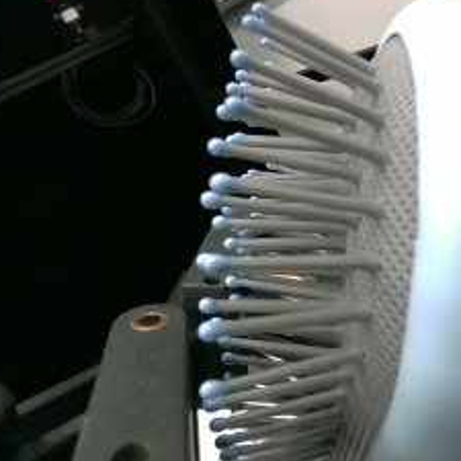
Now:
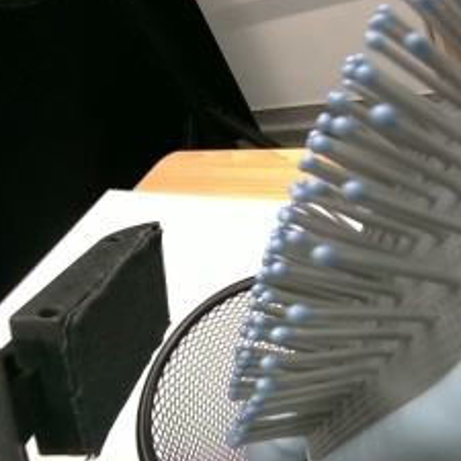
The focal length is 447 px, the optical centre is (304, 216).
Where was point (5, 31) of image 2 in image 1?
[109, 144]
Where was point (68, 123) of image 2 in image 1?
[151, 220]
